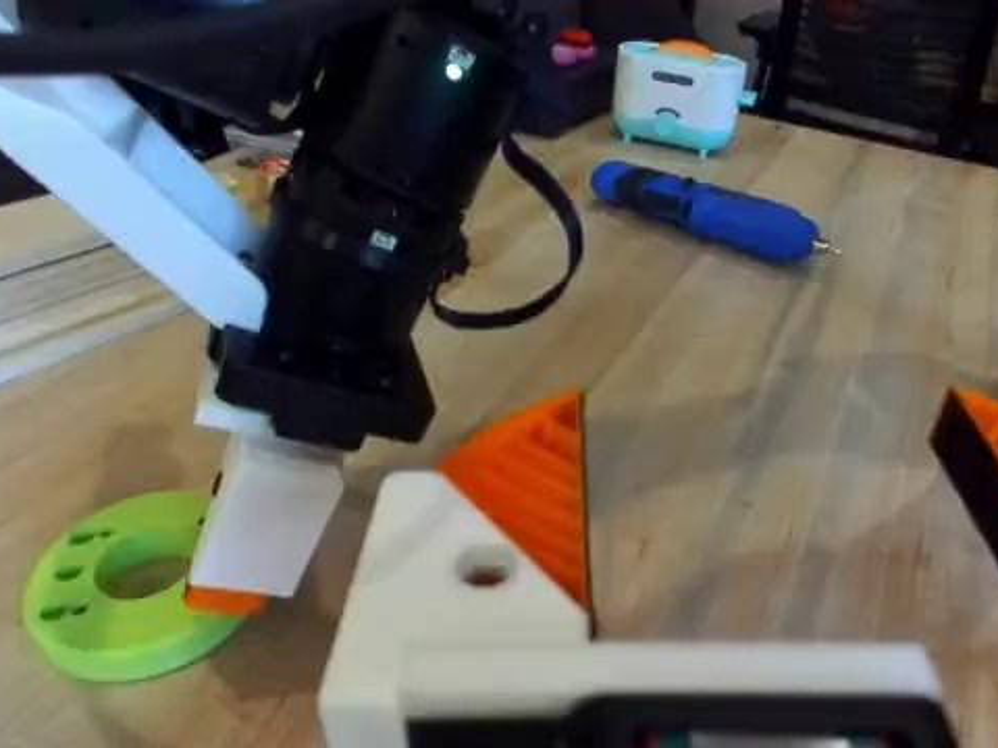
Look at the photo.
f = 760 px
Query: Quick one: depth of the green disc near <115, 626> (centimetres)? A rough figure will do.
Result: 29
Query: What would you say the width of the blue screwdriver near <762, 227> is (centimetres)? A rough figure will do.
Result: 4
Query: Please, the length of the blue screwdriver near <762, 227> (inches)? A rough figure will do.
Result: 9
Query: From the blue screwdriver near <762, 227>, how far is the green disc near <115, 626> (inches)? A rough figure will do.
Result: 20
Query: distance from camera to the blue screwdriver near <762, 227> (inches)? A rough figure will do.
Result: 24
